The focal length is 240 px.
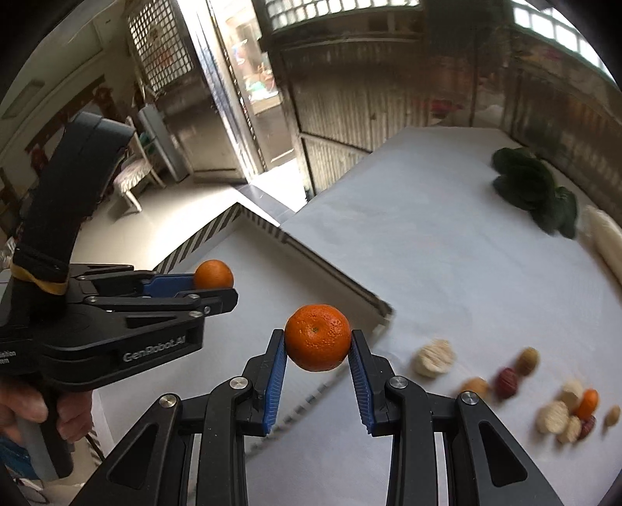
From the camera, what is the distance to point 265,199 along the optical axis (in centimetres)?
166.1

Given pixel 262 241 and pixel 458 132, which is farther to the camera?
pixel 458 132

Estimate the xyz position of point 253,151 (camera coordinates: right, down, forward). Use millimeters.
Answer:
(-475, -999, 1703)

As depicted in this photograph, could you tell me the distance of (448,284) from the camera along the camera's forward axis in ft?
0.653

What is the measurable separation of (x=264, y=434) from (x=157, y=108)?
253.8 centimetres

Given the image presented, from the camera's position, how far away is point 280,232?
232 millimetres

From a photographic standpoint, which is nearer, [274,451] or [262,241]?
[274,451]

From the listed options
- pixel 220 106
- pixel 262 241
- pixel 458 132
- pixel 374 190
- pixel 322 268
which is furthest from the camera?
pixel 220 106

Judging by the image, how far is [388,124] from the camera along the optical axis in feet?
1.920

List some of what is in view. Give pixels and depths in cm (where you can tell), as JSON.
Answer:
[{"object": "long white radish", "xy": [607, 245]}, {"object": "white table", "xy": [428, 249], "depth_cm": 22.5}]

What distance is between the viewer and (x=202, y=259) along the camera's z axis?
0.905 ft

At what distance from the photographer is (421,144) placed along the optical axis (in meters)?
0.351

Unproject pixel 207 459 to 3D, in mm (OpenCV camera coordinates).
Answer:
(-27, 46, 43)

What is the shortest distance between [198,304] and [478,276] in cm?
23.9

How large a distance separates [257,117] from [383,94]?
1.385m

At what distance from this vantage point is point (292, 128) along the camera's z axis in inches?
38.00

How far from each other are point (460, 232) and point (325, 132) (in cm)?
81.3

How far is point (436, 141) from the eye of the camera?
0.351 metres
